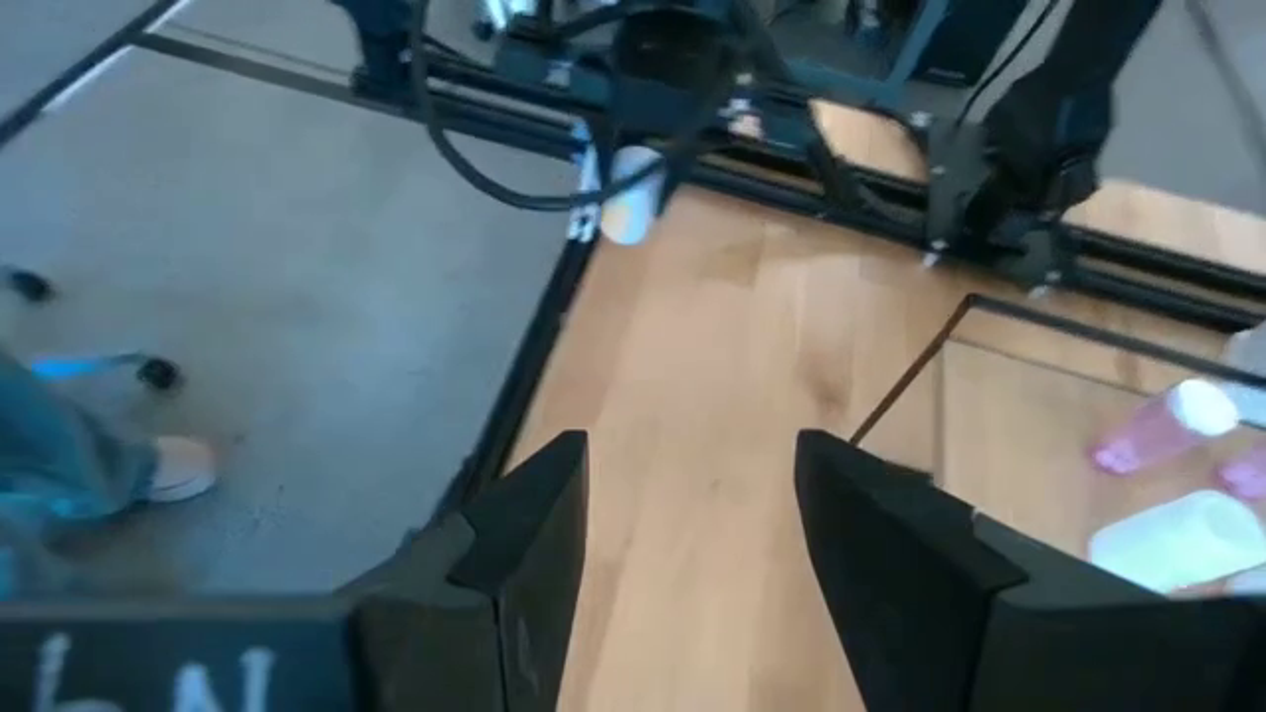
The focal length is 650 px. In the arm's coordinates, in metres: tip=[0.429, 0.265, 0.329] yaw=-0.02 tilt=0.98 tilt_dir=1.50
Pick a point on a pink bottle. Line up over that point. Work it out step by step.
Pink bottle: pixel (1189, 416)
Going straight down, the gripper lands: below the picture
Gap right in the picture ≈ 0.252 m
Gap up in the picture ≈ 0.098 m
Picture right, in the arm's axes = (cos(yaw), sin(yaw)) = (cos(-0.02), sin(-0.02)) = (1.000, -0.020)
Picture up, in the arm's axes = (-sin(yaw), cos(yaw)) = (0.020, 1.000)
Move = gap right × picture right + gap up × picture up = 0.252 × (1.000, -0.020) + 0.098 × (0.020, 1.000) = (0.254, 0.093) m
Target = tip + move = (0.429, 0.265) + (0.254, 0.093) = (0.683, 0.358) m
Length of the move = √(0.254² + 0.093²) = 0.270 m
Lined up already (within 0.02 m)? 0.270 ≥ 0.02, so no
